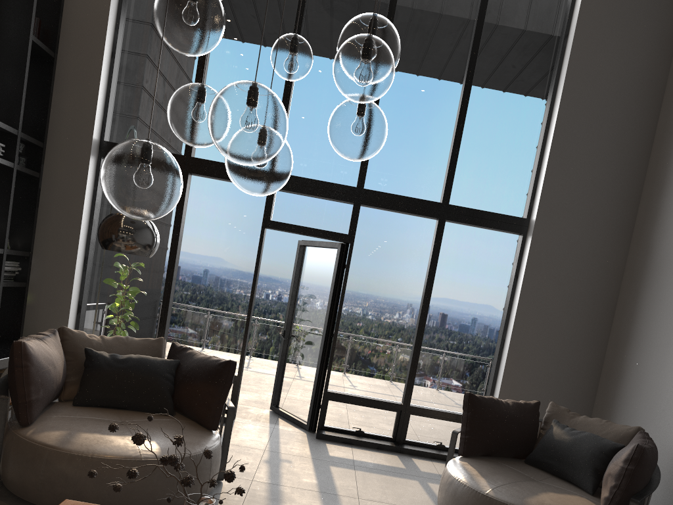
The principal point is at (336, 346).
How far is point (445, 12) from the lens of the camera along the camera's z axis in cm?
560

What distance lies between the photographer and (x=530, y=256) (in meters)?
5.57

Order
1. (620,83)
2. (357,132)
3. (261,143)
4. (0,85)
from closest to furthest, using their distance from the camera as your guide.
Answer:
(261,143) → (357,132) → (0,85) → (620,83)

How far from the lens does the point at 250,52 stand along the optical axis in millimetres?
5617

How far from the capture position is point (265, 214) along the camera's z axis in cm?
567

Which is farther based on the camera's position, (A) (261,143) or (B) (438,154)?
(B) (438,154)

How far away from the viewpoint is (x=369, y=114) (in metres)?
2.17

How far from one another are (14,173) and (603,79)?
17.8ft

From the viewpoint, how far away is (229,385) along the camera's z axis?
13.1 feet

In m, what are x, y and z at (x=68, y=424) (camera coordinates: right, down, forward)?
(-1.63, 0.48, 3.50)

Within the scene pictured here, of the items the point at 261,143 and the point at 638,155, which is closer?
the point at 261,143

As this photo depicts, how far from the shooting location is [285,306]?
76.4 feet

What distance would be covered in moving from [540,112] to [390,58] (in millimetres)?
4689

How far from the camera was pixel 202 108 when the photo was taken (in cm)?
217

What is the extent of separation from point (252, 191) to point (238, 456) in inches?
125

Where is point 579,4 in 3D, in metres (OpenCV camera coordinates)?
(2.27, -3.19, 5.37)

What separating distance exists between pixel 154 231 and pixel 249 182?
1.33 metres

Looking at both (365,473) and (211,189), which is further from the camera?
(211,189)

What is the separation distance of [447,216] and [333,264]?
1.23 metres

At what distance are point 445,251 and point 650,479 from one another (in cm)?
289

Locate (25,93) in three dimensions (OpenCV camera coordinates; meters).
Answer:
(-2.67, -2.17, 4.94)

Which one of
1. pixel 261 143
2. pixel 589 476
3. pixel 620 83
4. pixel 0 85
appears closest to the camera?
pixel 261 143

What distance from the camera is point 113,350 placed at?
4.24 metres
